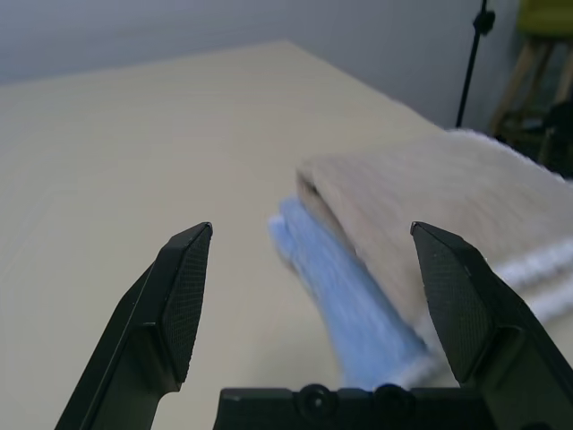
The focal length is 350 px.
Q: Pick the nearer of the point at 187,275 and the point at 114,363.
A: The point at 114,363.
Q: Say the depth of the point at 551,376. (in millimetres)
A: 63 mm.
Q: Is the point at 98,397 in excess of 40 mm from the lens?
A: Yes.
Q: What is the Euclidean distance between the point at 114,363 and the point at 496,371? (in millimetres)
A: 82 mm.
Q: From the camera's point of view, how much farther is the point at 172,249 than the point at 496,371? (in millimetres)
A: 25 mm.
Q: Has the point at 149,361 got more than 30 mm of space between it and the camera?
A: Yes.
